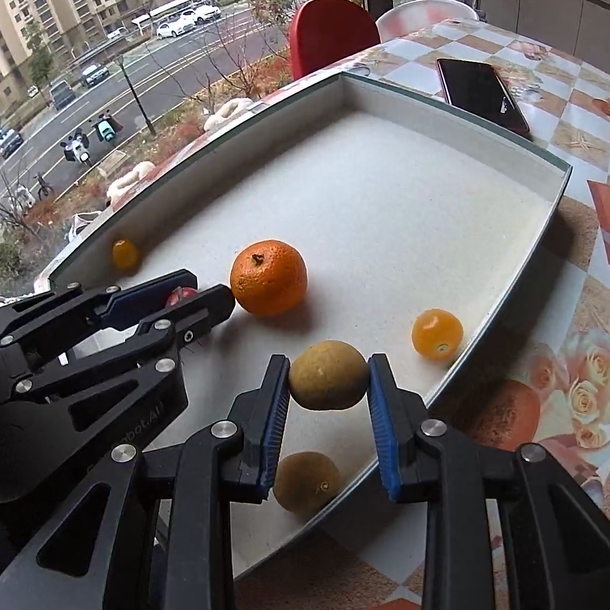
Measured in real life, the narrower of the orange at (269,273) and the brownish fruit at (308,479) is the brownish fruit.
In the photo, the orange-yellow tomato at (437,333) appears, relative to the orange at (269,273), more to the right.
The brownish fruit at (308,479) lies, in relation to the orange-yellow tomato at (437,333), on the left side of it in the image.
